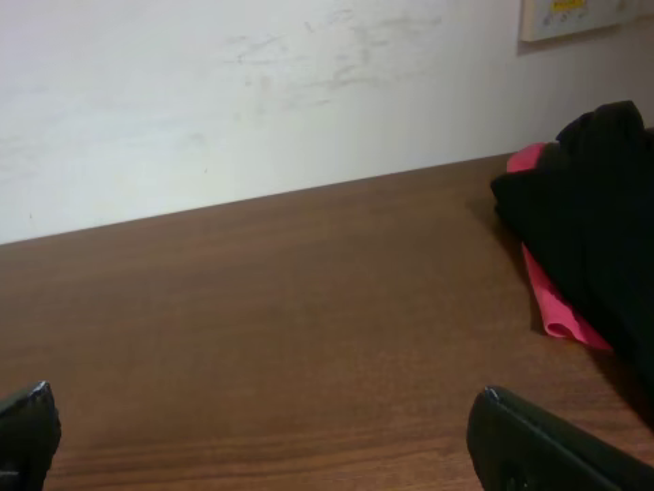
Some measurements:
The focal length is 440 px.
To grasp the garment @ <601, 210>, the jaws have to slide right.
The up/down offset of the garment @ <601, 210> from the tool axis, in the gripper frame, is 6.0 cm down.
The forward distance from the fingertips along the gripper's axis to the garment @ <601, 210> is 28.7 cm.
